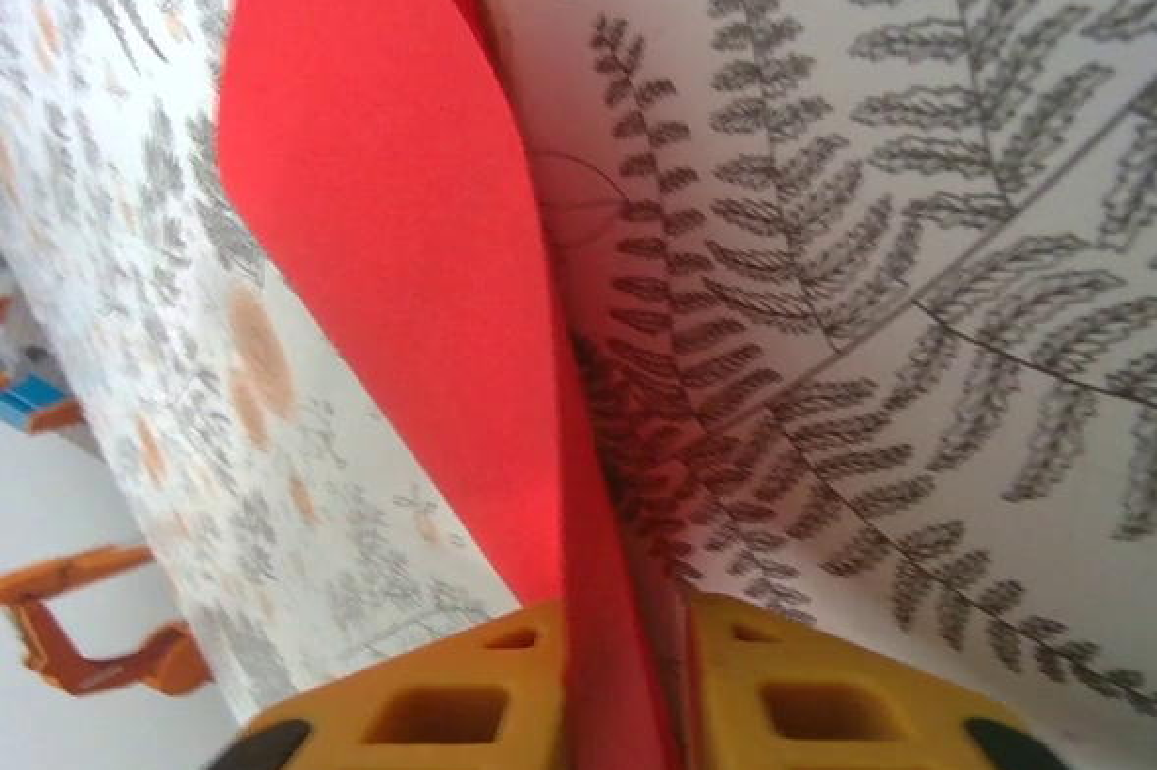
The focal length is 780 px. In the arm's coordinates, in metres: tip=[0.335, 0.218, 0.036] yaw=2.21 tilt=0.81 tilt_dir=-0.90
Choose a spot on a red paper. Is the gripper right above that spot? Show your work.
Red paper: pixel (374, 154)
Where the gripper would land: (749, 549)
Error right in the image ≈ -0.063 m
Error up in the image ≈ 0.046 m
Image right, in the arm's axes = (cos(yaw), sin(yaw)) = (cos(2.21), sin(2.21)) = (-0.597, 0.803)
Image up, in the arm's axes = (-sin(yaw), cos(yaw)) = (-0.803, -0.597)
Move = error right × image right + error up × image up = -0.063 × (-0.597, 0.803) + 0.046 × (-0.803, -0.597) = (0.001, -0.078) m
New position = tip + move = (0.335, 0.218) + (0.001, -0.078) = (0.336, 0.140) m
Length of the move = √(0.001² + (-0.078)²) = 0.078 m
Lined up (within 0.02 m)? 0.078 ≥ 0.02, so no
